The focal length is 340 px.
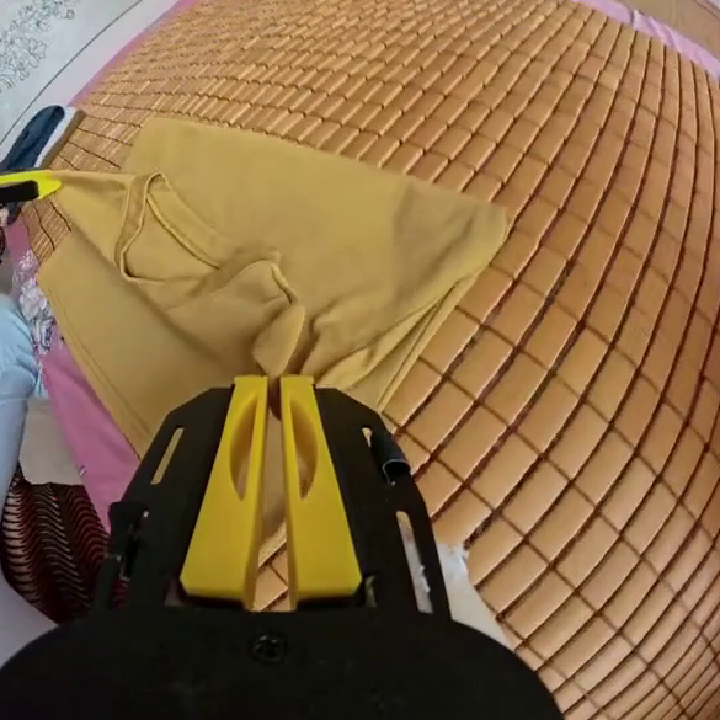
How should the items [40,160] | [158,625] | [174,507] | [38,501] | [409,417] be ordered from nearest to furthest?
1. [158,625]
2. [174,507]
3. [409,417]
4. [38,501]
5. [40,160]

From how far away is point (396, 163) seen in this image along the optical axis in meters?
0.247

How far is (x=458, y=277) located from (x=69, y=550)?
1.768 ft

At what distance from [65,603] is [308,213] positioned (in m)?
0.515

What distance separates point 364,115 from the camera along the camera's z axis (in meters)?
0.271

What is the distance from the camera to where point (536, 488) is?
0.537 ft

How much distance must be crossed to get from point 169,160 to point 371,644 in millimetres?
406

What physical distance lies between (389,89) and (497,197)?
6.50 inches

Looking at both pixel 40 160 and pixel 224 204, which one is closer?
pixel 224 204

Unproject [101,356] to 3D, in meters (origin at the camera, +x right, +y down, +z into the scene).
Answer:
(-0.223, -0.006, 0.244)

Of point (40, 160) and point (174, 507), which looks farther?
point (40, 160)

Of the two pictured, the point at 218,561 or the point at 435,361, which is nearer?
the point at 218,561

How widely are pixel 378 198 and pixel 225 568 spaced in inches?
9.22

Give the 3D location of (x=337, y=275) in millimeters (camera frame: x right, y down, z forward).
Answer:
(-13, -54, 220)

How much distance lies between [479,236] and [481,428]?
11.0 cm

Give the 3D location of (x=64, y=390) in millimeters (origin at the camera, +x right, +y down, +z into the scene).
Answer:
(-295, 29, 262)

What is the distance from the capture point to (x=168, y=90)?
38.9 cm

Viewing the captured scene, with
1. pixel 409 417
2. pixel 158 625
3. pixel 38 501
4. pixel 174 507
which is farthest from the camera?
pixel 38 501

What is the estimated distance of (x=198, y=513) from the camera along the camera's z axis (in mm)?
63

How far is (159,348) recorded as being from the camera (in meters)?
0.230

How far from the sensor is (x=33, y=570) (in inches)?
9.46

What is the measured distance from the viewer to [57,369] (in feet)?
0.888

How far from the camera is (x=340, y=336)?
20.5 cm
